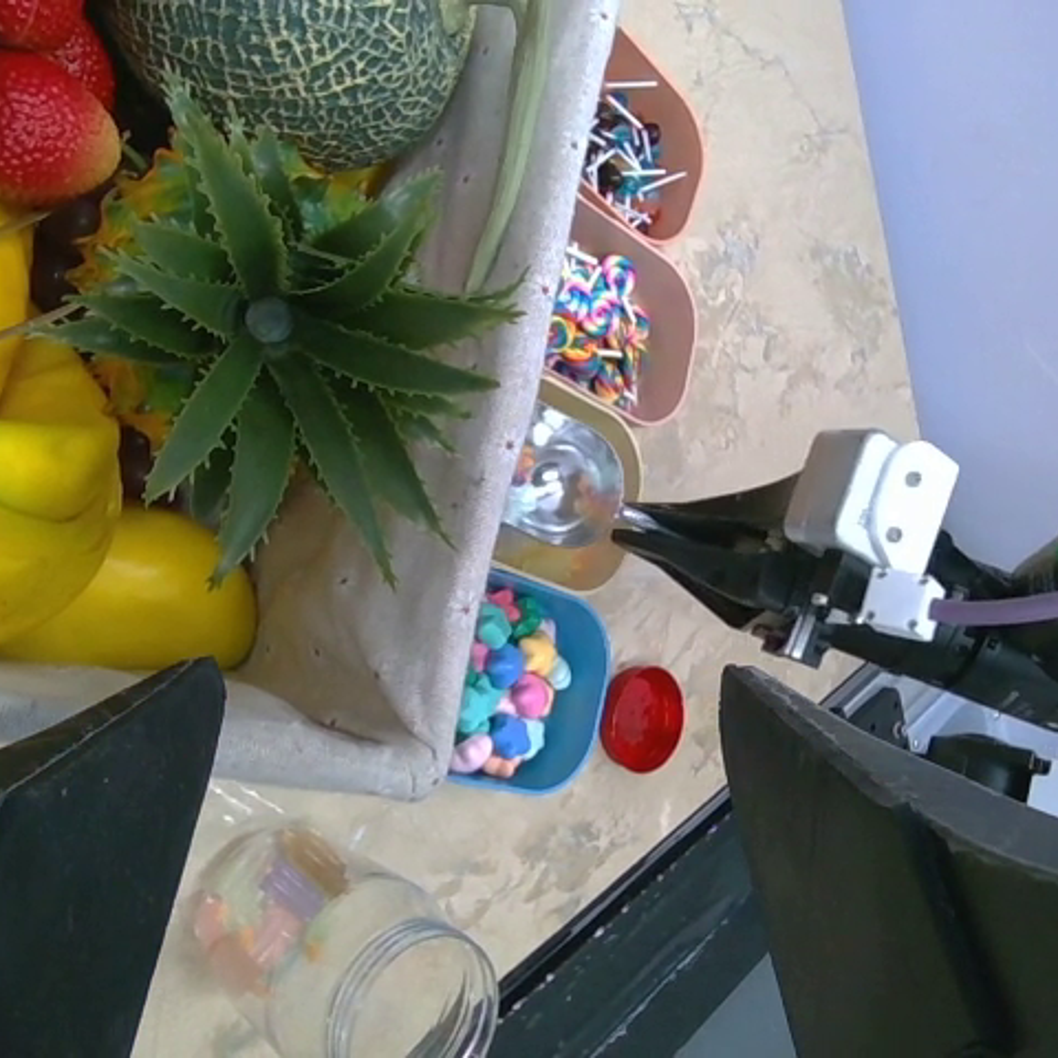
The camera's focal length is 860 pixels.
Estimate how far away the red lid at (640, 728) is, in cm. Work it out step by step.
Real size ≈ 6.3 cm
Edges: (633, 769), (653, 667)
Size in the image = √((653 - 633)² + (769 - 667)²) = 104 px
Depth = focal length × real size / size in the image = 860 × 6.3 / 104 = 52.1 cm
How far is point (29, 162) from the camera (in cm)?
21.2
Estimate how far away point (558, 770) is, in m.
0.45
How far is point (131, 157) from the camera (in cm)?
27.6
